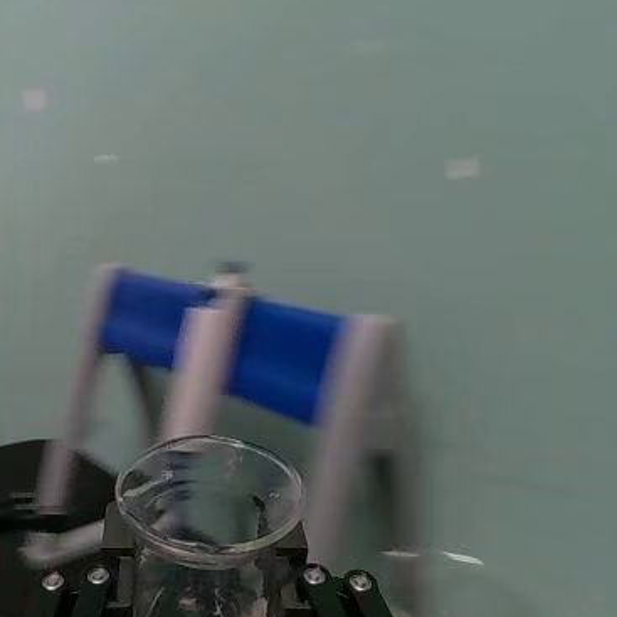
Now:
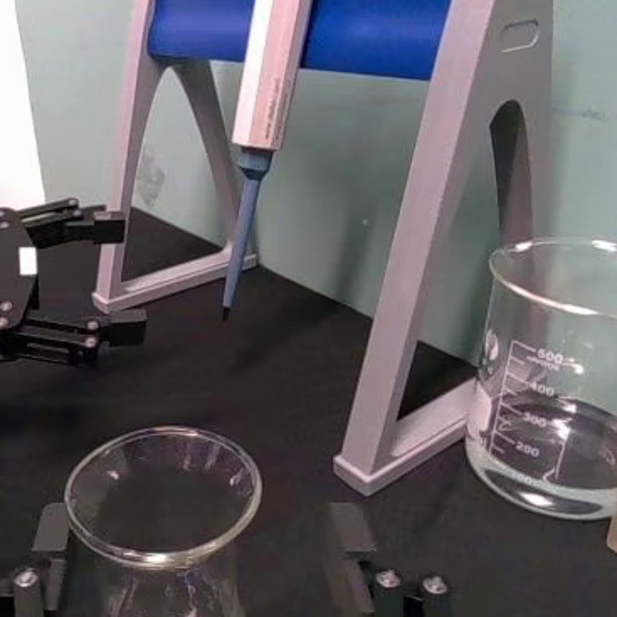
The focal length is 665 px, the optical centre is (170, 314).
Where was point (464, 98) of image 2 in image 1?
[342, 452]
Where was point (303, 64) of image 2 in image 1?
[222, 390]
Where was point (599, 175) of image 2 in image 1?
[455, 494]
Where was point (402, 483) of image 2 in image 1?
out of view
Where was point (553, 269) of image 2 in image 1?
[424, 575]
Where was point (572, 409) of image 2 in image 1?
out of view
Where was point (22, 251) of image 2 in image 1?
out of view
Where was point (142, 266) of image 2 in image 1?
[74, 515]
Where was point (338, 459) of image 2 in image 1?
out of view
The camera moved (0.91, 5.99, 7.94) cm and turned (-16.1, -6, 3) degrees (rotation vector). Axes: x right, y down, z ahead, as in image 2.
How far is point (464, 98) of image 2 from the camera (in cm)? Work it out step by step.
Match in image 1: (342, 452)
Lens distortion: small
Without the rotation = (342, 452) rotated by (16.1, 6, -3) degrees = (418, 253)
Shift in y = 253 − 98 = 155 px
Pixels from centre = 253 − 314 = -61 px
Depth = (focal length × move down − pixels from centre × move ahead) ÷ shift = (665 × 5.99 − (-61) × 7.94) ÷ 155 = (3983.35 − (-484.34)) ÷ 155 = 4467.69 ÷ 155 = 28.8 cm
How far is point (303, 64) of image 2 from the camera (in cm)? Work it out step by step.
Match in image 1: (222, 390)
Lens distortion: small
Without the rotation = (222, 390) rotated by (16.1, 6, -3) degrees = (293, 197)
Shift in y = 197 − 64 = 133 px
Pixels from centre = 197 − 314 = -117 px
Depth = (focal length × move down − pixels from centre × move ahead) ÷ shift = (665 × 5.99 − (-117) × 7.94) ÷ 133 = (3983.35 − (-928.98)) ÷ 133 = 4912.33 ÷ 133 = 36.9 cm
